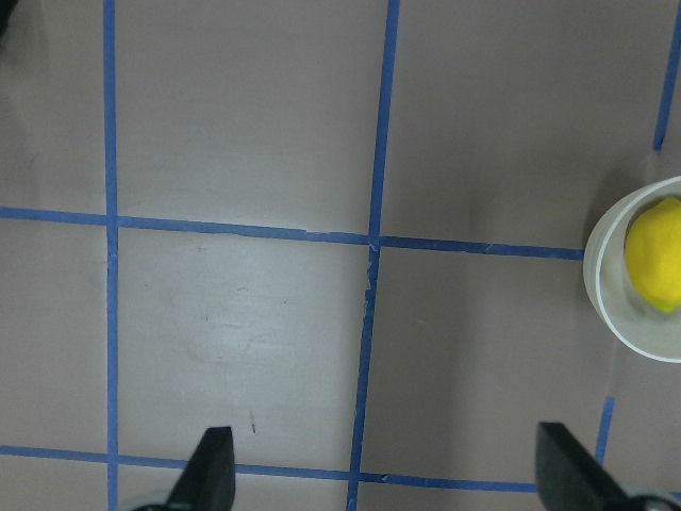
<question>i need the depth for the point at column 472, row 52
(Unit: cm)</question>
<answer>42.2</answer>
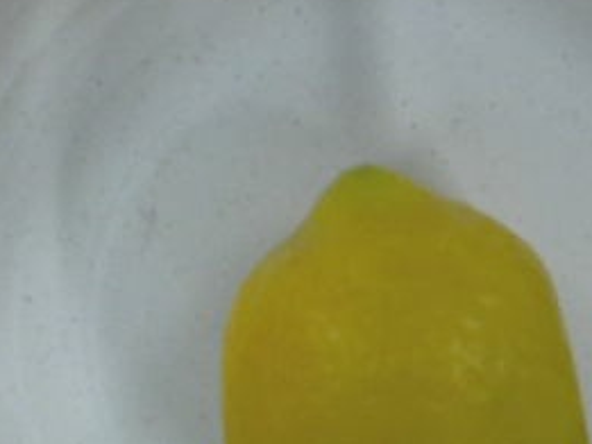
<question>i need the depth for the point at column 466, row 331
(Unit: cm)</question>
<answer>14.6</answer>
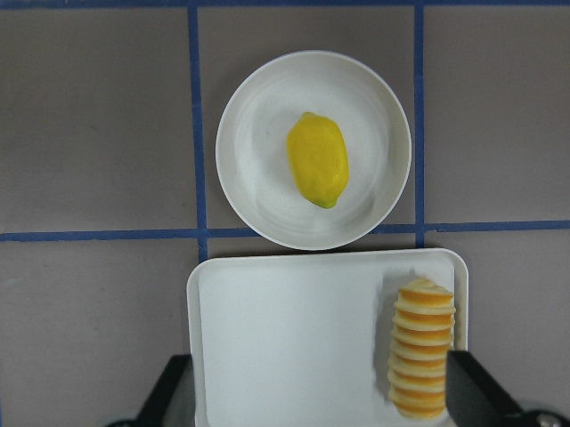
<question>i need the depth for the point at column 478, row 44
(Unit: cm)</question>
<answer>43.5</answer>
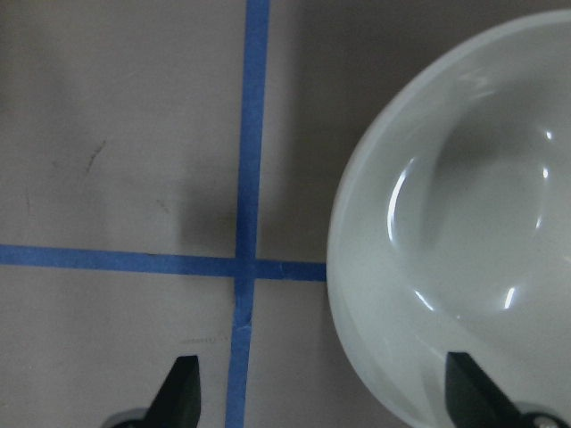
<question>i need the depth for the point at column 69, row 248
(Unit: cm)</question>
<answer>19.2</answer>
